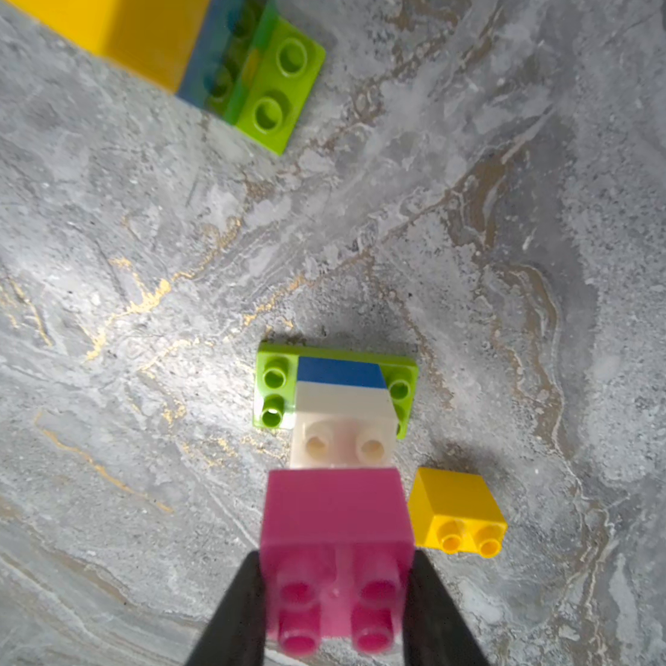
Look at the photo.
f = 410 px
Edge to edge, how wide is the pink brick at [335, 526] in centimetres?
roughly 3.1 centimetres
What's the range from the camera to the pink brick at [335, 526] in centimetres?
Around 8.4 centimetres.
